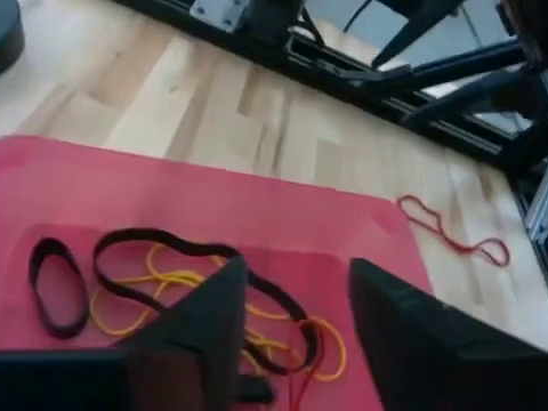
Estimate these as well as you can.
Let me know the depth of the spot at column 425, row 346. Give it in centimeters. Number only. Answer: 6.5
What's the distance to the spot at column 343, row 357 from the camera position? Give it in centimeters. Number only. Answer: 25.1
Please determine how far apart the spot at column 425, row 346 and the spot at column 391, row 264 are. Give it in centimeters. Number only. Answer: 21.4
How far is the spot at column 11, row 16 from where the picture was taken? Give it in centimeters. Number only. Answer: 28.5
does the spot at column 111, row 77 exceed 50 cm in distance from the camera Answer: no
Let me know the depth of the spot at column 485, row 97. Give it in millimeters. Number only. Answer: 220
